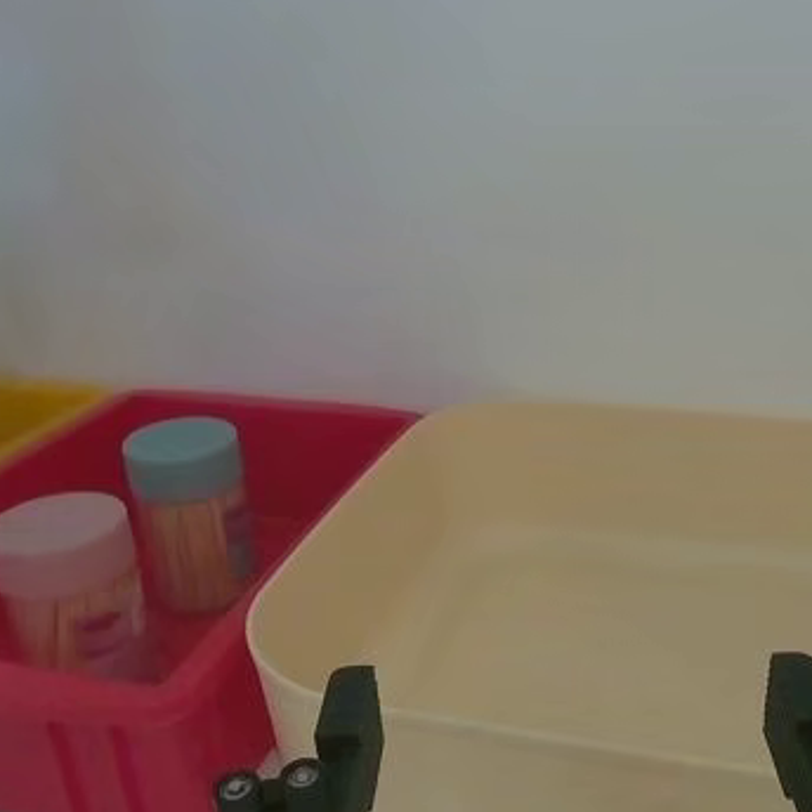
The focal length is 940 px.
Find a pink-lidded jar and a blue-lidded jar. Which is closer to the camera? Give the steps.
Pink-lidded jar: pixel (64, 567), depth ≈ 33.4 cm
Blue-lidded jar: pixel (185, 473), depth ≈ 40.2 cm
Comparison: 33.4 < 40.2
Answer: pink-lidded jar
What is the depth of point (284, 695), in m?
0.273
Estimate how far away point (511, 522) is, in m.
0.498
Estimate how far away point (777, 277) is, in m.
0.438
